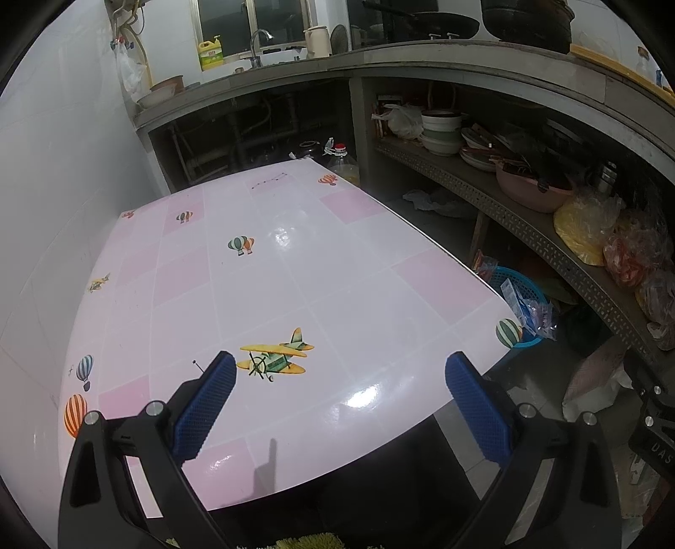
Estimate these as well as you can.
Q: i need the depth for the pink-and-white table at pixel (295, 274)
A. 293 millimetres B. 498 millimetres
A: A. 293 millimetres
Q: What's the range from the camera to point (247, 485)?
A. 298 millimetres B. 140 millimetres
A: B. 140 millimetres
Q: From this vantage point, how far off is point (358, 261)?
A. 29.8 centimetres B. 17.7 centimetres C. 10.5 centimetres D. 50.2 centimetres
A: A. 29.8 centimetres
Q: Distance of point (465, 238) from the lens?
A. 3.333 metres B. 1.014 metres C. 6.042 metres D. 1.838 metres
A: B. 1.014 metres
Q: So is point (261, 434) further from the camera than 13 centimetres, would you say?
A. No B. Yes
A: B. Yes
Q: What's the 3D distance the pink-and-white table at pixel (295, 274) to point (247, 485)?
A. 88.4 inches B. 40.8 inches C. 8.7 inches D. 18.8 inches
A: C. 8.7 inches
